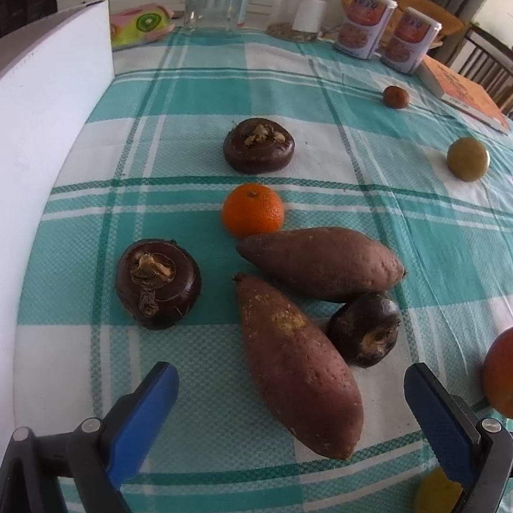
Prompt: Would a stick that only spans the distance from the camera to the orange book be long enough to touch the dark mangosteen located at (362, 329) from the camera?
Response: Yes

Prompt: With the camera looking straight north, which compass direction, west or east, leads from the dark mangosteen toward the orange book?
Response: East

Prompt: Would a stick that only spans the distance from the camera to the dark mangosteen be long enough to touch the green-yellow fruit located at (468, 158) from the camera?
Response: No

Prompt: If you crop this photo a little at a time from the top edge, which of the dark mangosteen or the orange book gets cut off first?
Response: The orange book

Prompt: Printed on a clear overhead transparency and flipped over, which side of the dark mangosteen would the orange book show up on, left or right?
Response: Left

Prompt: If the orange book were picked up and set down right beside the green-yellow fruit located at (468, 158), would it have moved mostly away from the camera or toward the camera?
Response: Toward the camera

